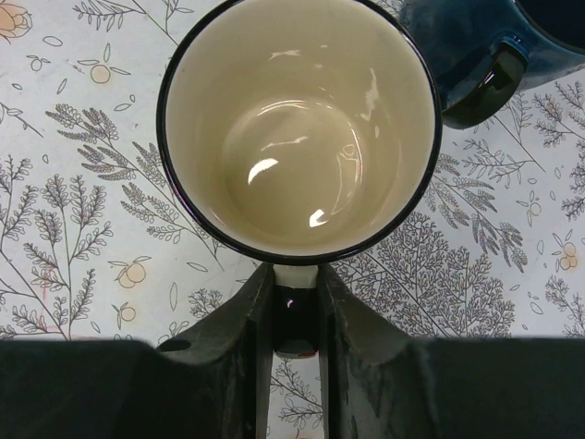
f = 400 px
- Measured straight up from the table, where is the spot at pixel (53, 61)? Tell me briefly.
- Its height is 0.0 cm.
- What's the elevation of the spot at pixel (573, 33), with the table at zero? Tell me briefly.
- It's 5.1 cm up.
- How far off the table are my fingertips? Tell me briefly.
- I'd estimate 6.4 cm.
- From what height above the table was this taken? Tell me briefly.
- It's 21.0 cm up.
